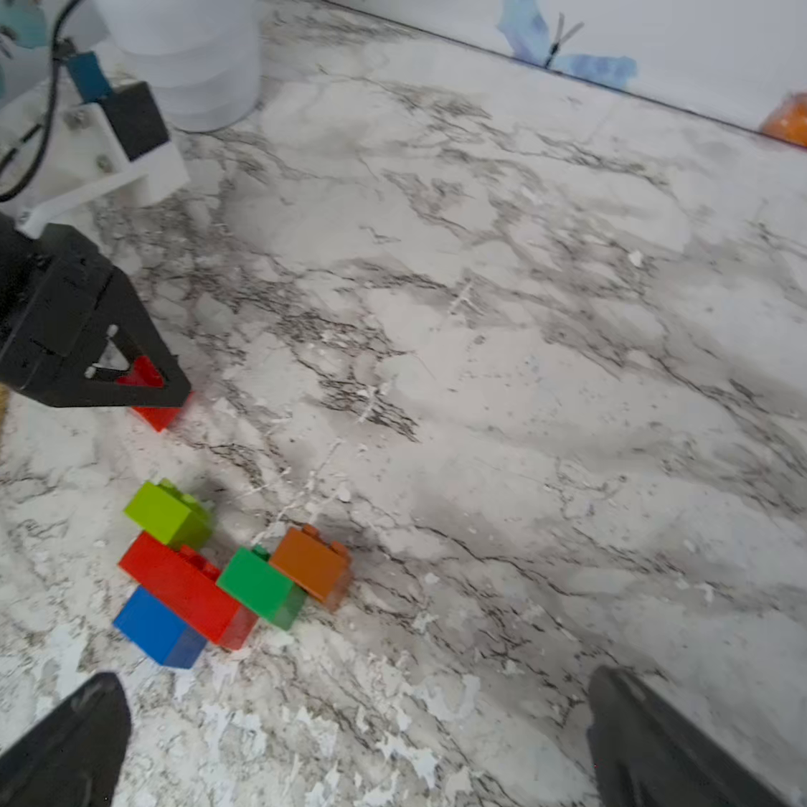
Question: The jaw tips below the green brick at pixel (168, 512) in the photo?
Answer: Yes.

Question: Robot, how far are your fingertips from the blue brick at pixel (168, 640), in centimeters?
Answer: It's 14.4 cm.

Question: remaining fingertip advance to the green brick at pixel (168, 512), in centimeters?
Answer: I'd say 13.2 cm.

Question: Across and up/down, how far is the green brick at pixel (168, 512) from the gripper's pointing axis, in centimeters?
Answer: It's 8.9 cm to the left and 5.3 cm down in the gripper's frame.

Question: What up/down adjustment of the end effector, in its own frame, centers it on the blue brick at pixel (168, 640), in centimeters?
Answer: The TCP, moving up or down in the gripper's own frame to center on the blue brick at pixel (168, 640), needs to go 8.4 cm down.

